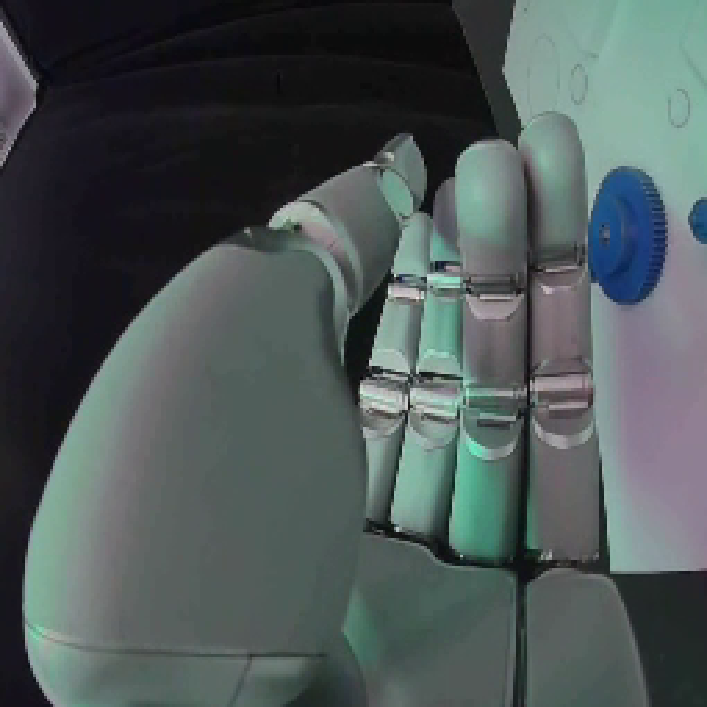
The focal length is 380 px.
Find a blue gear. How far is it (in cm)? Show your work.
Position in the image: (627, 228)
Edge pixels: (627, 170), (627, 303)
Span in pixels = 303 - 170 = 133 px
Real span ≈ 5.8 cm
Depth = focal length * real span / span in pixels = 380 * 5.8 / 133 = 16.6 cm
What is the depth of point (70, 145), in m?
1.003
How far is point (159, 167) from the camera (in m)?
0.857
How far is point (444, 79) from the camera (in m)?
0.738
